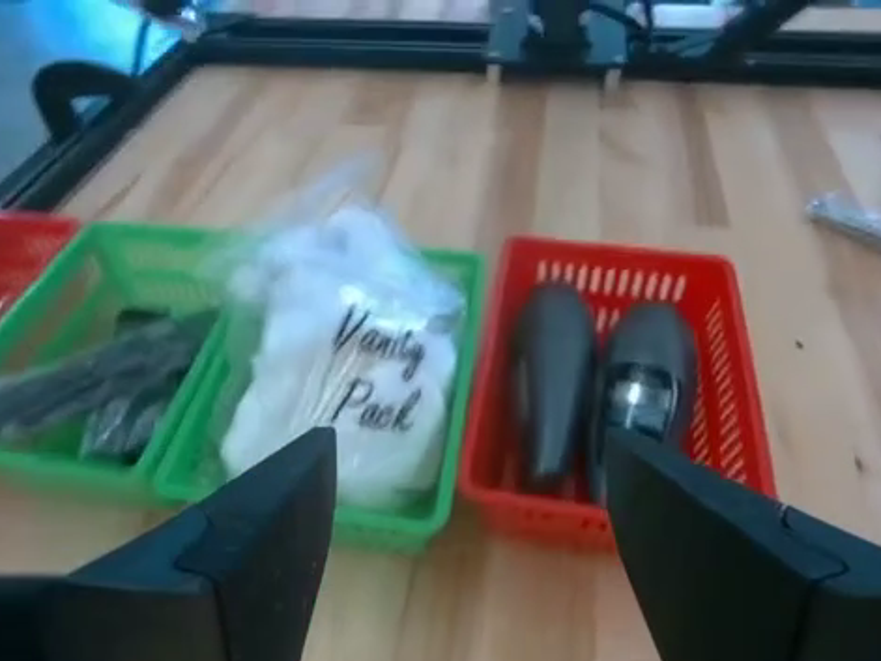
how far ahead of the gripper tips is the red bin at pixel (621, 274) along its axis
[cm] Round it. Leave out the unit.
21
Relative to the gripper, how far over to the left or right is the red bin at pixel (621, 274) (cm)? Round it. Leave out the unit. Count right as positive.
9
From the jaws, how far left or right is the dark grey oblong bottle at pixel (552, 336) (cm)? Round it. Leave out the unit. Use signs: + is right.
5
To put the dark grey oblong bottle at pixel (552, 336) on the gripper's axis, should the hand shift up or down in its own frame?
down
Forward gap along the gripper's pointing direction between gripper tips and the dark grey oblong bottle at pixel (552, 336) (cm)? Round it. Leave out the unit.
17
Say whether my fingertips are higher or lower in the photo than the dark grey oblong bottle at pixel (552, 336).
lower
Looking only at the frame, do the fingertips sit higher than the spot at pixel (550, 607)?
yes
